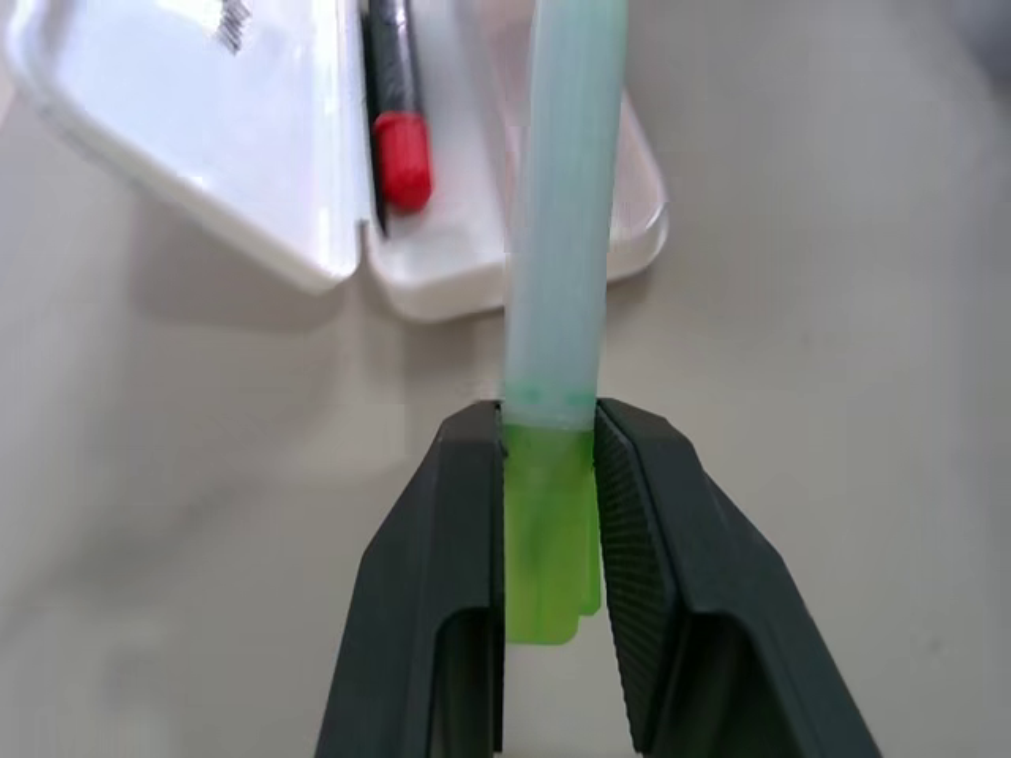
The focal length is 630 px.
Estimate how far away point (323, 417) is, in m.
0.174
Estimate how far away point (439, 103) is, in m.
0.219
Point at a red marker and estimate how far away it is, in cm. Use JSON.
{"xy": [398, 130], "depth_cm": 20.0}
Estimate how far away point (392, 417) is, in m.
0.171
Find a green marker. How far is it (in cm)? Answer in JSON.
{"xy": [577, 62], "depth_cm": 9.6}
